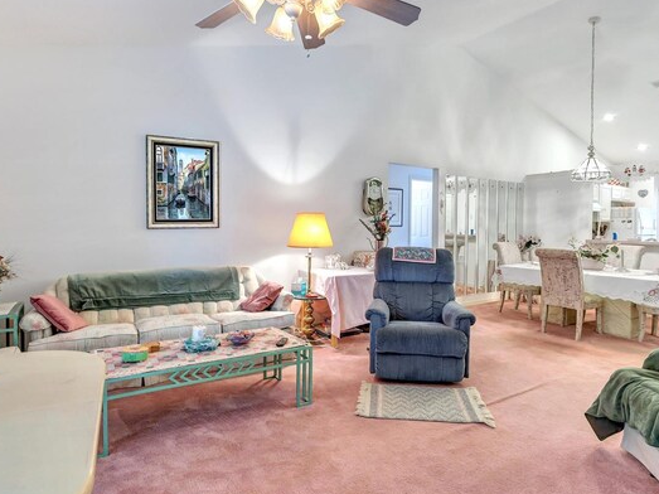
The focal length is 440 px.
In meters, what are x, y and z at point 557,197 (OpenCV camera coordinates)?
(3.58, -0.78, 6.86)

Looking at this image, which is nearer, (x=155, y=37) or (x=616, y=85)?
(x=155, y=37)

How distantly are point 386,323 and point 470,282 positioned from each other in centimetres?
387

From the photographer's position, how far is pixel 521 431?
2570mm

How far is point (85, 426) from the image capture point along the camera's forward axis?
86cm

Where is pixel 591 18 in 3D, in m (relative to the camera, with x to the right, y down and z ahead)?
(2.92, -2.55, 4.90)

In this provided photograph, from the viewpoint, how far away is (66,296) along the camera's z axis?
3666 mm

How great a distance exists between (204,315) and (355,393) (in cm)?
152

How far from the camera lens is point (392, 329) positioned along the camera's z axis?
3.24m

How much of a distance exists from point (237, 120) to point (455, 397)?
3.38 metres

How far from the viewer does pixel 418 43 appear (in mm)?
5590

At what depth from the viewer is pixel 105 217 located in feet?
13.2

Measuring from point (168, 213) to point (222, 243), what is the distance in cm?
61

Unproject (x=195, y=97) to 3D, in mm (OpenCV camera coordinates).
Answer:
(-1294, -1449, 4397)

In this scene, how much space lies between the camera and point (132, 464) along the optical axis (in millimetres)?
2254

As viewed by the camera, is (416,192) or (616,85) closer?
(616,85)

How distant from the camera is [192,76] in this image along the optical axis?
14.3 feet

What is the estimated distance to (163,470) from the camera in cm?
219

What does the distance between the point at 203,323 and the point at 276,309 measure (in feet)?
2.40

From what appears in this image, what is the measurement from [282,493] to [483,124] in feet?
19.9

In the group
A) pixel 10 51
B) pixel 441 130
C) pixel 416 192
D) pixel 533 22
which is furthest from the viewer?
pixel 416 192

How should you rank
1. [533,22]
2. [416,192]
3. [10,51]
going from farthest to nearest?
1. [416,192]
2. [533,22]
3. [10,51]
